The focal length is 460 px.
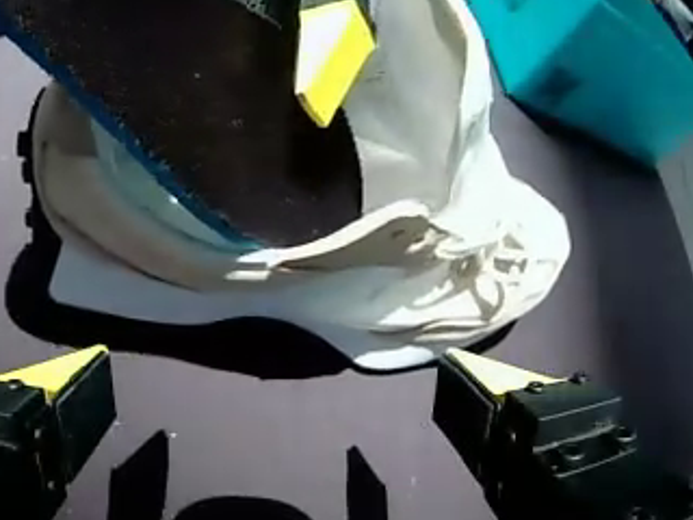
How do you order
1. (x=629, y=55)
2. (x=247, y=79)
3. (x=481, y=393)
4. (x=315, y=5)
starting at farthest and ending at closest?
(x=629, y=55)
(x=315, y=5)
(x=247, y=79)
(x=481, y=393)

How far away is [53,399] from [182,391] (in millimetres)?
120

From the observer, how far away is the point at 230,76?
0.11m

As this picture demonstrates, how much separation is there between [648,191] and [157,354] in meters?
0.58

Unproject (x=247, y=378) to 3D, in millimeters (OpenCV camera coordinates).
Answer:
(-44, 56, 205)

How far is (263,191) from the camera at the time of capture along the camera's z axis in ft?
0.40

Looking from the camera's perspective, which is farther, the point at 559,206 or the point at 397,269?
the point at 559,206

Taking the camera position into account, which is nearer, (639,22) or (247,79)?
(247,79)

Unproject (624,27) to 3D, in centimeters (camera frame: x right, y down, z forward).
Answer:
(26.3, -19.3, 31.9)

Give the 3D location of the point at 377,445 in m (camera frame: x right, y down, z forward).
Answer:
(0.018, 0.095, 0.220)

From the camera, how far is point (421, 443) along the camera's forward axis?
231 millimetres

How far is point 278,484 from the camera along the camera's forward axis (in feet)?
0.63

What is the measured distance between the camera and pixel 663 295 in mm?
413

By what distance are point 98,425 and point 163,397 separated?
3.51 inches

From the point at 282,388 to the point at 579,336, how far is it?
23.7 centimetres

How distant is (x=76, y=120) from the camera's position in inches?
4.56

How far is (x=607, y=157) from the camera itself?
18.43 inches

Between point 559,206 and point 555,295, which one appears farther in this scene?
point 559,206

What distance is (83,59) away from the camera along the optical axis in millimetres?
70

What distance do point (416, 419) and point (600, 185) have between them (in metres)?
0.34

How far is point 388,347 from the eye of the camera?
22.1 cm

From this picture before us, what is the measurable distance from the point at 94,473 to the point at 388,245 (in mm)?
152

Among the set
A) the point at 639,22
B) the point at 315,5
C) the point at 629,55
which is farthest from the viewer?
the point at 639,22
